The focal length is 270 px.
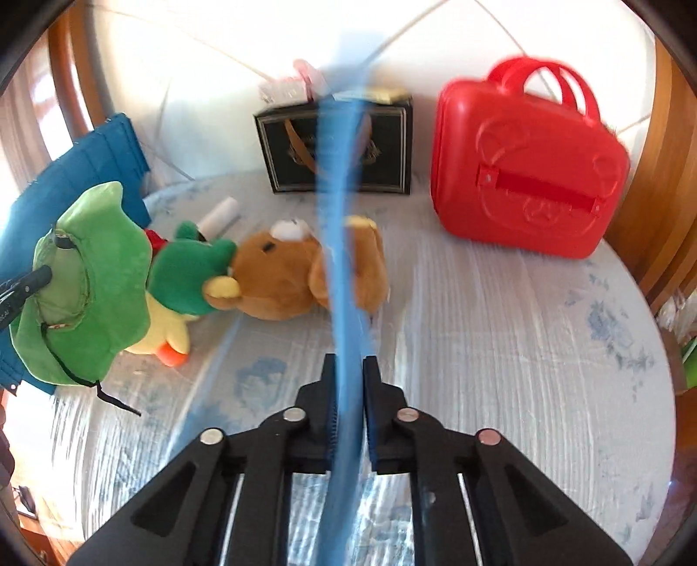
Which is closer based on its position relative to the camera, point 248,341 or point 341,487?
point 341,487

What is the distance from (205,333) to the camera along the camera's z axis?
274 millimetres

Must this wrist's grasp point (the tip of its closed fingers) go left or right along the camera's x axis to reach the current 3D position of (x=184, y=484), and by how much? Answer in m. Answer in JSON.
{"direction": "left", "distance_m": 0.045}

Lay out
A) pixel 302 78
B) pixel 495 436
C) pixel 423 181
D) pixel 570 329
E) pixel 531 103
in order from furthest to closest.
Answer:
1. pixel 423 181
2. pixel 302 78
3. pixel 570 329
4. pixel 531 103
5. pixel 495 436

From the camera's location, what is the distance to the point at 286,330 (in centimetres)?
27.0

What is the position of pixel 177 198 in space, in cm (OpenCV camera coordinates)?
(-42.0, -22.5, 52.0)

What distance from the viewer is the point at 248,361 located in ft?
0.82

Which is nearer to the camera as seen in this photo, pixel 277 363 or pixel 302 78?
pixel 277 363

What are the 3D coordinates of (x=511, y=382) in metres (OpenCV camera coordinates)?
(0.153, 0.087, 0.211)

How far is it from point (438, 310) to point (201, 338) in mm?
268

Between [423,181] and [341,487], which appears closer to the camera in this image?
[341,487]

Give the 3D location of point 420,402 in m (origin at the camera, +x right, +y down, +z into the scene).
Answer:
(0.060, 0.097, 0.212)

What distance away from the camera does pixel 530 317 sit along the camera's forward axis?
252 millimetres

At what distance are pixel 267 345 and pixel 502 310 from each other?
0.841 ft

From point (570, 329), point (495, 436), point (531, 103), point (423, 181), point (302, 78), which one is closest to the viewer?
point (495, 436)

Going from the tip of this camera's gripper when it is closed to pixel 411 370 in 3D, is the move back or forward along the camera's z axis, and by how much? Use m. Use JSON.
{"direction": "forward", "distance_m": 0.103}

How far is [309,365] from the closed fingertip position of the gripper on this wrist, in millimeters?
126

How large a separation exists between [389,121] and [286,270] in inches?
11.92

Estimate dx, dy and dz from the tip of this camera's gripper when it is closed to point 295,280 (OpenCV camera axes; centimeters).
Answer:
(-5.0, -4.6, 10.7)

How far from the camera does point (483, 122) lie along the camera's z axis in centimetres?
22.7

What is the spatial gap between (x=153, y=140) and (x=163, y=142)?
0.04 meters

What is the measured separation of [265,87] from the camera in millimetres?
337

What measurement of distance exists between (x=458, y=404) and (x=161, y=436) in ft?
0.97

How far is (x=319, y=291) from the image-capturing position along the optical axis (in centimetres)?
22.4

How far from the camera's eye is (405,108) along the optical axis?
1.101 ft

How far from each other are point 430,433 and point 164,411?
279mm

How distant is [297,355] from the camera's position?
25.1cm
